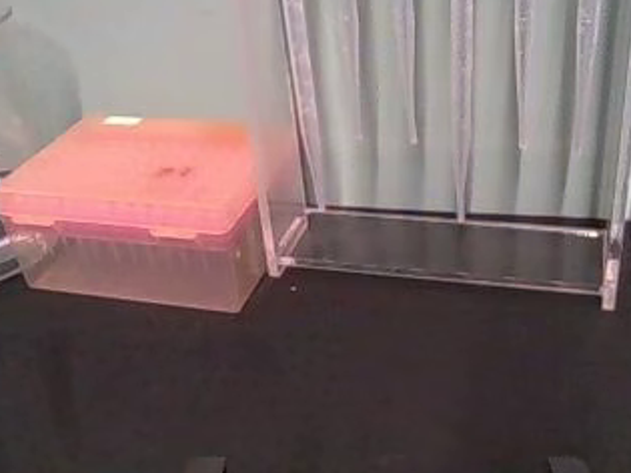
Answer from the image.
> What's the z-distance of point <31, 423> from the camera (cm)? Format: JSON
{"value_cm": 30.1}
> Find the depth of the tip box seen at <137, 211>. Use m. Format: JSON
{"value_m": 0.338}
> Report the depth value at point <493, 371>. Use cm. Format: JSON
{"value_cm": 29.7}
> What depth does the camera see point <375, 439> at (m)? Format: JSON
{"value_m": 0.275}
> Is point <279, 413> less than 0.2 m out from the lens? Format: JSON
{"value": false}
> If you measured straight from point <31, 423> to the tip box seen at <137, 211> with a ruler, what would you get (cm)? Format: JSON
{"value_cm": 9.4}
